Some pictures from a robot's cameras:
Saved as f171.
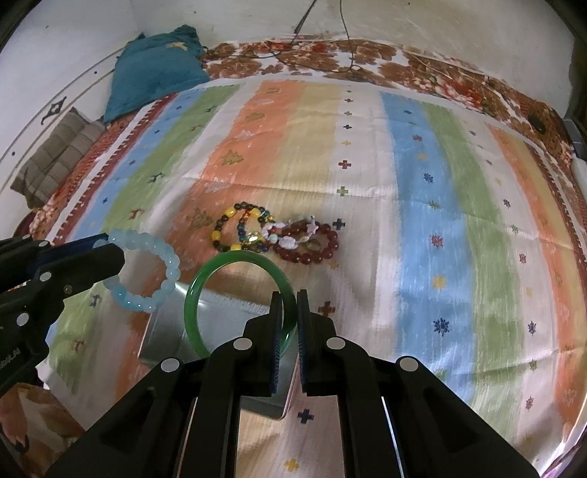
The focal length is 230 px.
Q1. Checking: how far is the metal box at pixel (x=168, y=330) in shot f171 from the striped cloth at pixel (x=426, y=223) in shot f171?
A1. 0.35 metres

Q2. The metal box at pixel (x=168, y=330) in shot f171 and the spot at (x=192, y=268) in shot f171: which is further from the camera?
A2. the spot at (x=192, y=268) in shot f171

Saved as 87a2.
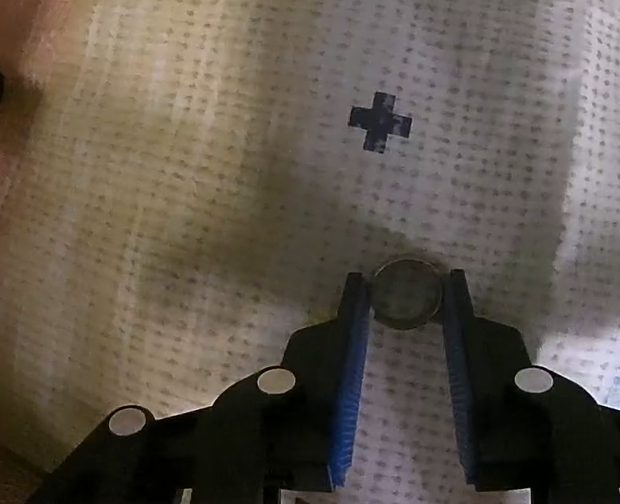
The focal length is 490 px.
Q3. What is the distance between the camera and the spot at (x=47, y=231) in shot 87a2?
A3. 0.14 metres

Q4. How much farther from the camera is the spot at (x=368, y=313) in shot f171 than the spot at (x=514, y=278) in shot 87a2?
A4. 0.12 metres

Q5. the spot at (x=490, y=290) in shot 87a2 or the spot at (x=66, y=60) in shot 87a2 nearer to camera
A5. the spot at (x=490, y=290) in shot 87a2

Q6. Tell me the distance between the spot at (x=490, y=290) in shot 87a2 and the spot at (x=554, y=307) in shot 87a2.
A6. 0.02 metres

